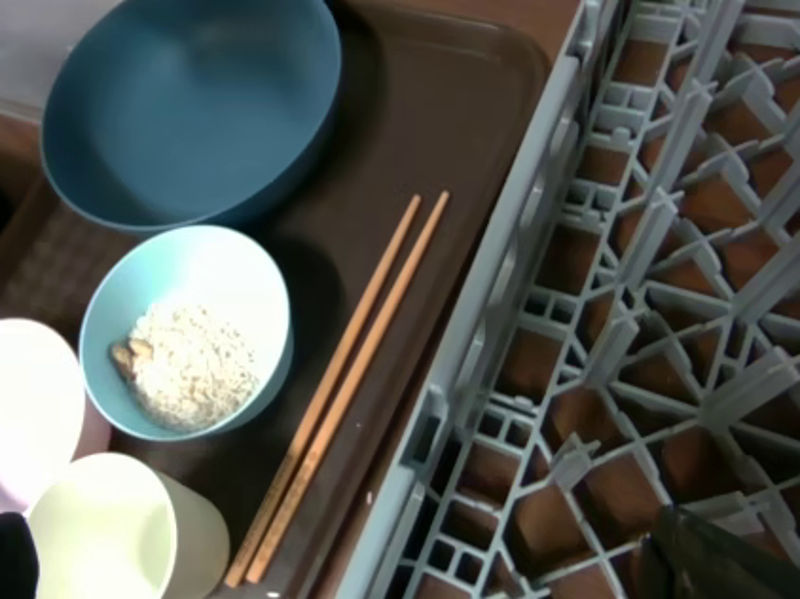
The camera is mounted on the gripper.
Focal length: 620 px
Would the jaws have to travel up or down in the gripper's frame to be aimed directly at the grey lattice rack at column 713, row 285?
Down.
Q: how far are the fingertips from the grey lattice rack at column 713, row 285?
284mm.
